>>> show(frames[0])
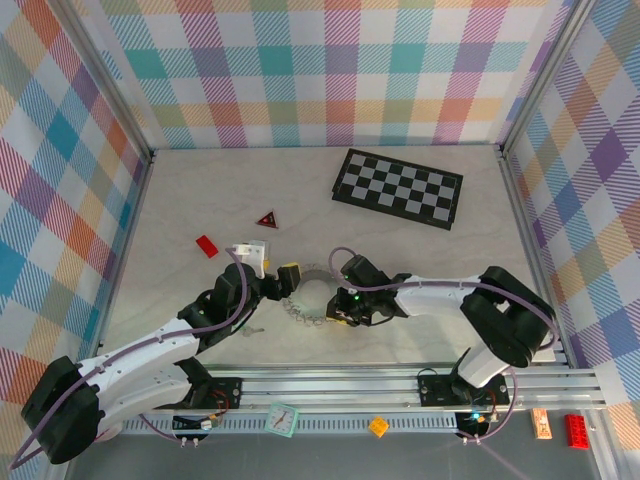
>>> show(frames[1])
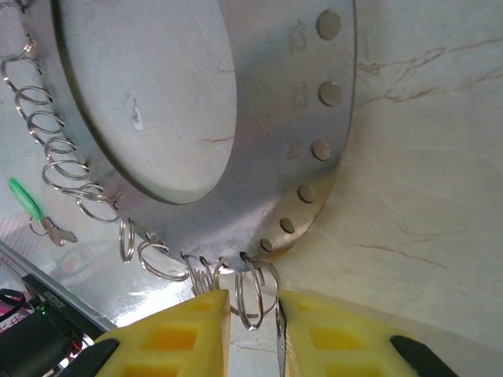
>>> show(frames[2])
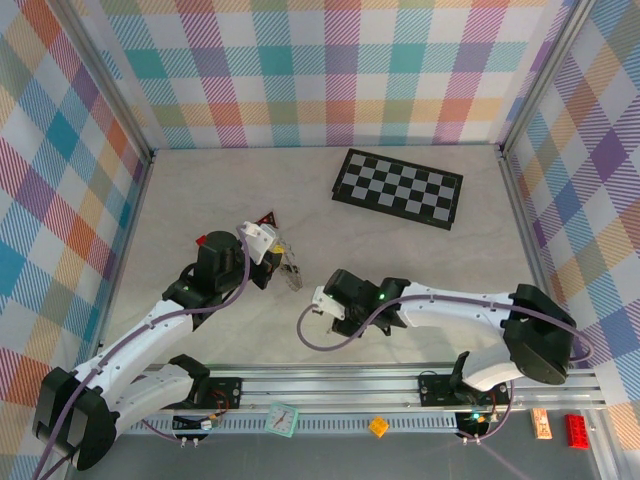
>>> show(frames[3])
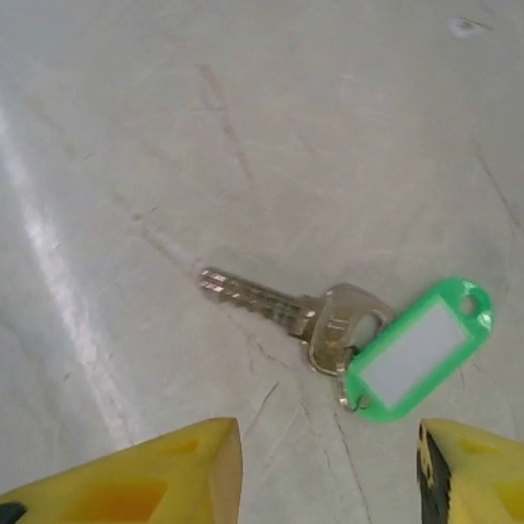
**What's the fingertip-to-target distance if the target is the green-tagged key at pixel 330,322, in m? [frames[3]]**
Distance from the claw tips to the green-tagged key at pixel 330,322 is estimated at 0.054 metres.

